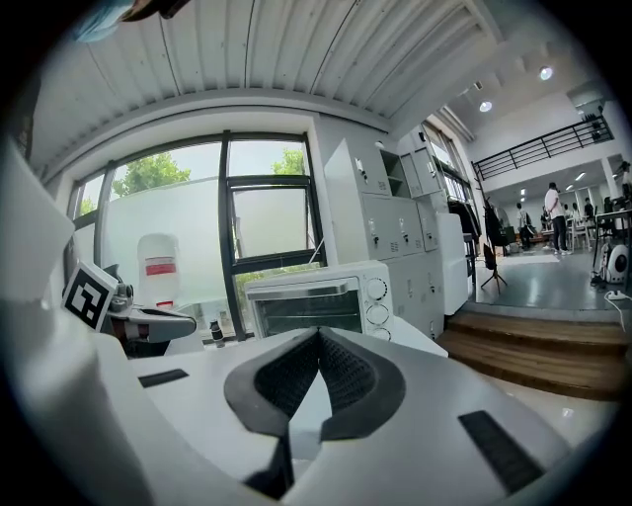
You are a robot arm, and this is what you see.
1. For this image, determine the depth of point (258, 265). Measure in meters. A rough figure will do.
1.30 m
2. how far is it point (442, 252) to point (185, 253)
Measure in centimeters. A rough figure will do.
241 cm
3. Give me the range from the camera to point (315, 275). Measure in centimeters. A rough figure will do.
37 cm
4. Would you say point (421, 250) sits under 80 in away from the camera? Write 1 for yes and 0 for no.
1
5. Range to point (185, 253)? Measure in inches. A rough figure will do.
44 in
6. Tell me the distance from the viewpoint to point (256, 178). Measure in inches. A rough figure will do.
53 in
